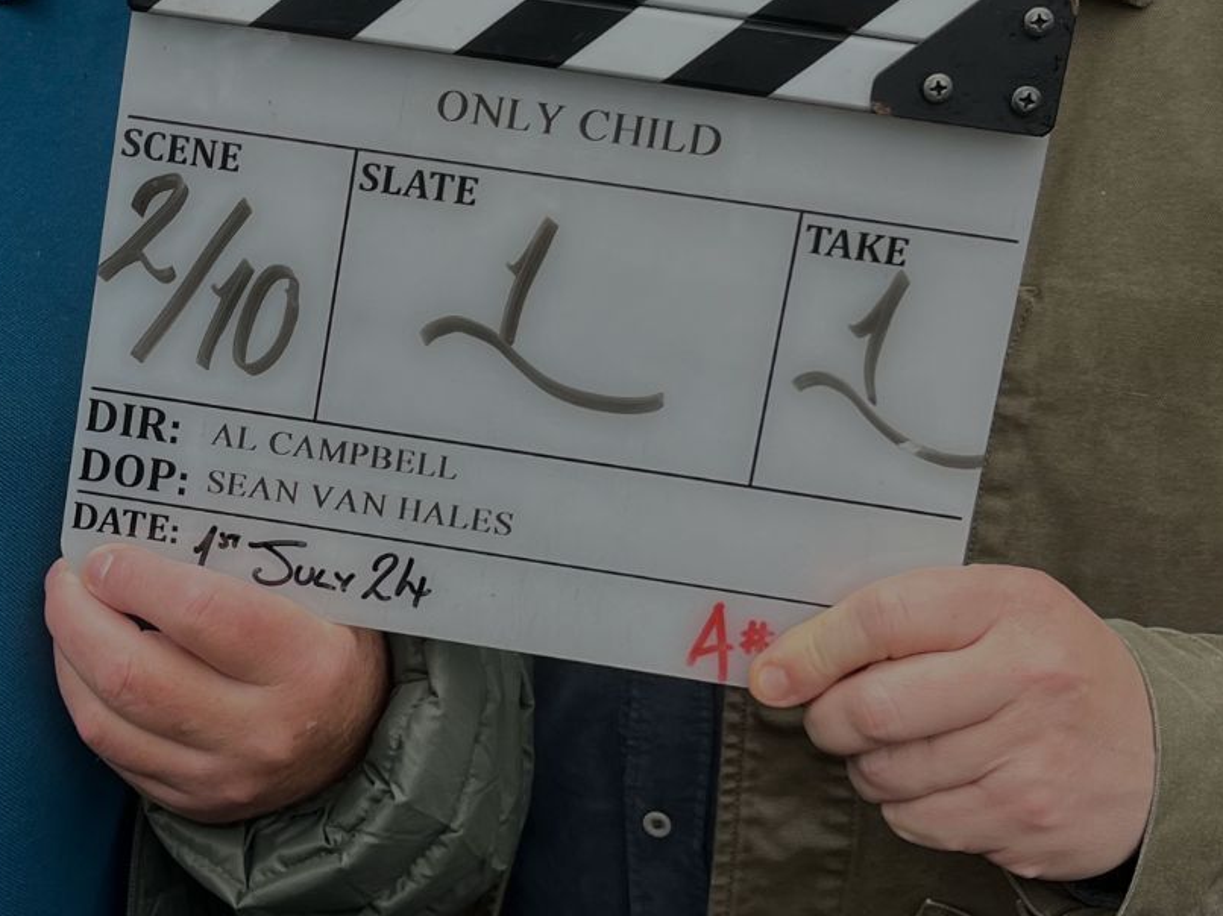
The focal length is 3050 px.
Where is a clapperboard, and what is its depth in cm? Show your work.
Location: (551, 264)
Edges: (99, 257), (1017, 279)
Apparent span = sqrt((1017 - 99)^2 + (279 - 257)^2) = 918 px
Real span ≈ 29.1 cm
Depth = focal length * real span / apparent span = 3050 * 29.1 / 918 = 96.7 cm
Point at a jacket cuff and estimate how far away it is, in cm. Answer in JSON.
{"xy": [1179, 806], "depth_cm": 98.5}
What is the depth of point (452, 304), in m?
0.971
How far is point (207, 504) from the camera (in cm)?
100.0
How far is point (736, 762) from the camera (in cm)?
111.0
